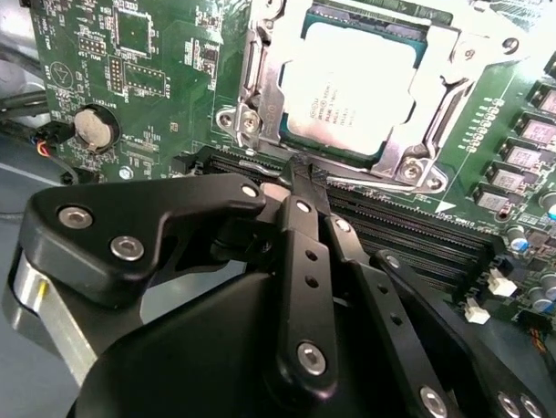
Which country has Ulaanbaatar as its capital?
Ulaanbaatar is the capital of Mongolia.
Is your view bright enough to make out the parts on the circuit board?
Yes, the scene is well lit and the board's parts are easy to make out, though the fine print is blurry.
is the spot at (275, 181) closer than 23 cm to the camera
yes
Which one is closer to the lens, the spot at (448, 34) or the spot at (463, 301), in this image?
spot at (448, 34)
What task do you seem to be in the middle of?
I seem to be working on a computer motherboard, with my gripper reaching in near the memory slots and processor socket.
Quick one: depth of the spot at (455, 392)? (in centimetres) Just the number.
8.6
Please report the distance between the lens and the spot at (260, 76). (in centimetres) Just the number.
14.0
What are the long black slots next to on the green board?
The metal-framed processor socket
